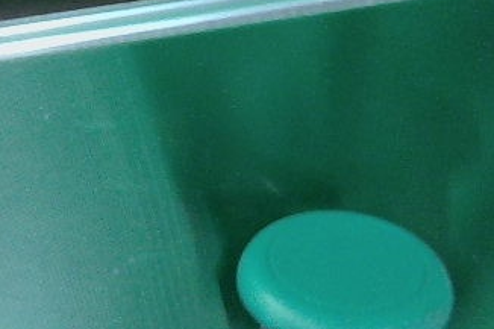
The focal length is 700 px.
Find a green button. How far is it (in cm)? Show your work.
Location: (347, 284)
Opposite edges: (245, 251), (448, 318)
Size in pixels = √((448 - 245)² + (318 - 251)²) = 214 px
Physical size ≈ 4.0 cm
Distance = focal length · physical size / size in pixels = 700 · 4.0 / 214 = 13.1 cm
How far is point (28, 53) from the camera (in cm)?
13.4
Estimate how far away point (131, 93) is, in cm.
13.7
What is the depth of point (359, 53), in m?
0.14
